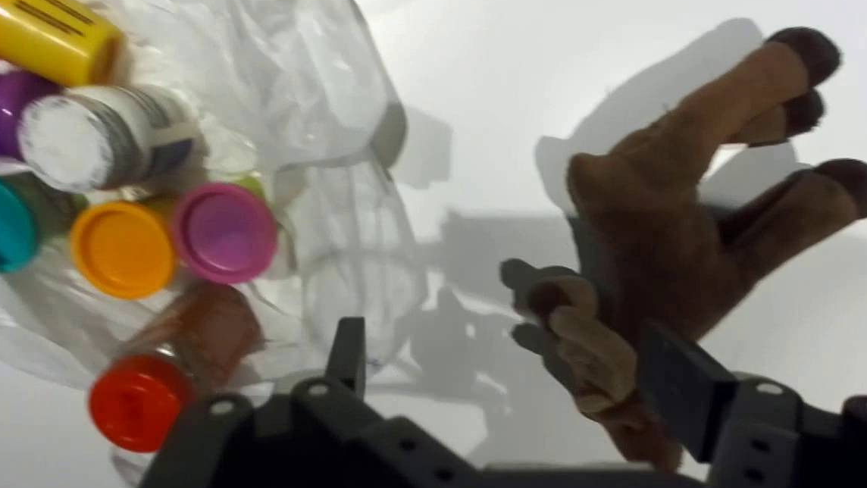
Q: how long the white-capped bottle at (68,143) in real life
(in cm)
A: 8.5
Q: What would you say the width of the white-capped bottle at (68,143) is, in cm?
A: 4.5
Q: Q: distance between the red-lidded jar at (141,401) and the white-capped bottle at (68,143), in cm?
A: 11.5
